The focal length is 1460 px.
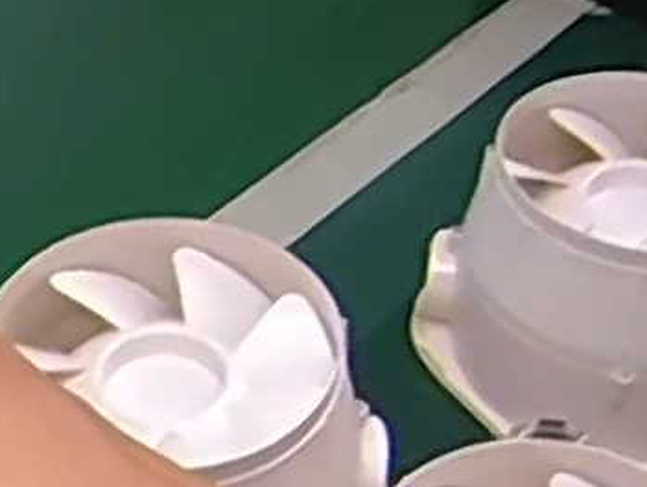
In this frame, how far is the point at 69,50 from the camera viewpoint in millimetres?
979

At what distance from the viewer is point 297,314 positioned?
19.04 inches

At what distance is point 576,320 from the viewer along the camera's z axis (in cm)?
51.1

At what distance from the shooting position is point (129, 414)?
1.470ft

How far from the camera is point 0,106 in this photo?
3.117ft

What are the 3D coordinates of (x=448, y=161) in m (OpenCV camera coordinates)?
(0.060, -0.039, 0.695)

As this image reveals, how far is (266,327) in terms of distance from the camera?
48.5 cm

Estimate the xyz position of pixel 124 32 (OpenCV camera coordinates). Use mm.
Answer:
(-139, -147, 1008)

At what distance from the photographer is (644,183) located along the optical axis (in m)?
0.555

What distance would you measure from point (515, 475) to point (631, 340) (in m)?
0.094

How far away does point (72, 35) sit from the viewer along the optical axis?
984 mm

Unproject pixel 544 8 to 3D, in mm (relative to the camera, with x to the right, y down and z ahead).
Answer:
(121, -129, 802)

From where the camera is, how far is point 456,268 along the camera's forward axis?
574 millimetres

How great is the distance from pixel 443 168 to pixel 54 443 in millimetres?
498

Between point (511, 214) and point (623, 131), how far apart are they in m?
0.082
